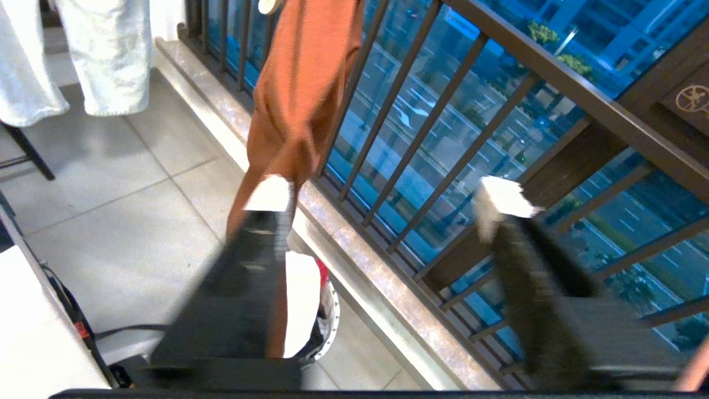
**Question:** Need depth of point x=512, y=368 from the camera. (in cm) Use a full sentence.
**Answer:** In camera coordinates, point x=512, y=368 has a depth of 104.2 cm.

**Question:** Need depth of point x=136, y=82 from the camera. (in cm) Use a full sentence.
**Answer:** In camera coordinates, point x=136, y=82 has a depth of 112.3 cm.

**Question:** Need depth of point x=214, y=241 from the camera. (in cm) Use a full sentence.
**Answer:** In camera coordinates, point x=214, y=241 has a depth of 131.9 cm.

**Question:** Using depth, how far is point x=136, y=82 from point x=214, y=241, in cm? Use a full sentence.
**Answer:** The real-world distance between point x=136, y=82 and point x=214, y=241 is approximately 59.0 cm.

